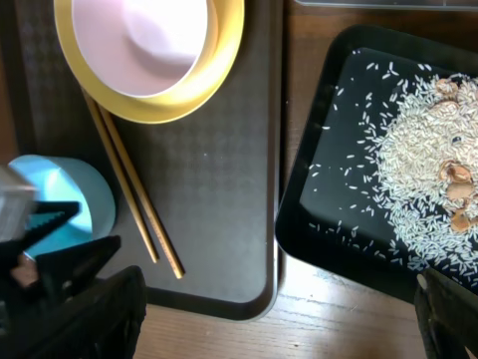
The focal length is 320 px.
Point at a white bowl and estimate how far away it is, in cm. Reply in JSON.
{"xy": [145, 39], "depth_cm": 29.4}
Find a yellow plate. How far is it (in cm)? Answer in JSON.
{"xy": [161, 109], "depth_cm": 30.3}
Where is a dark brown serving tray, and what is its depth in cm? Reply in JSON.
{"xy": [203, 156], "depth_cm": 31.3}
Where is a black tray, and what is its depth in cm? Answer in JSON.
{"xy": [321, 247], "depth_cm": 29.9}
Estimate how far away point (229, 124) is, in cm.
29.9
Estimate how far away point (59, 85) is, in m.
0.34
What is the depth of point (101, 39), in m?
0.28
